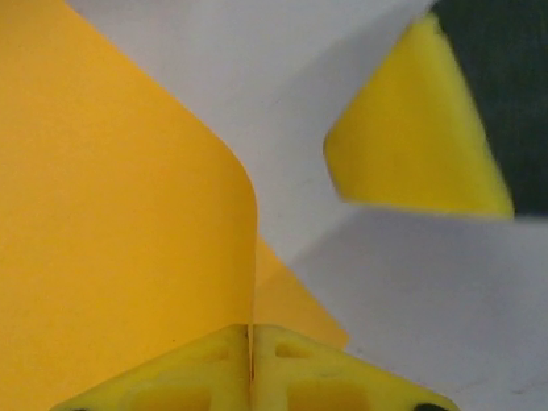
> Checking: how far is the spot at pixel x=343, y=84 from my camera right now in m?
The depth is 0.176 meters.
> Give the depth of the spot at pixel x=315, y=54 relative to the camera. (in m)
Maybe 0.173 meters.
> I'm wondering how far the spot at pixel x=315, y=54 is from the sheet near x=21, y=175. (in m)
It comes to 0.100 meters.
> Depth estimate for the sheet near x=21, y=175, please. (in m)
Roughly 0.124 meters.
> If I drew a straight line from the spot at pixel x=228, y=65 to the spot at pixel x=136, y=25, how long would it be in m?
Close to 0.030 meters.
